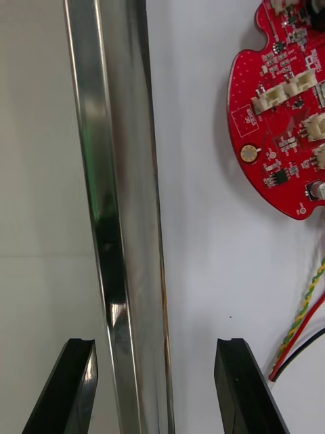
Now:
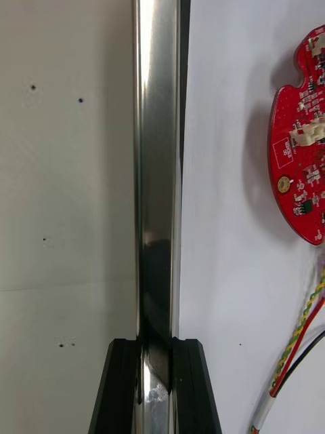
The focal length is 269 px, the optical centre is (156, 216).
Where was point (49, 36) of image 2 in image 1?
out of view
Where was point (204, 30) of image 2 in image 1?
out of view
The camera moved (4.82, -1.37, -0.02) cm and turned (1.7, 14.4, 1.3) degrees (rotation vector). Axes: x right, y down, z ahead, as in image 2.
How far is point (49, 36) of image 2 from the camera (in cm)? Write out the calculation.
Match in image 1: out of view, so can't triangulate
Estimated depth ≈ 9.9 cm
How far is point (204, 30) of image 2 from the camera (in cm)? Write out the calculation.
Match in image 1: out of view, so can't triangulate
Estimated depth ≈ 10.5 cm
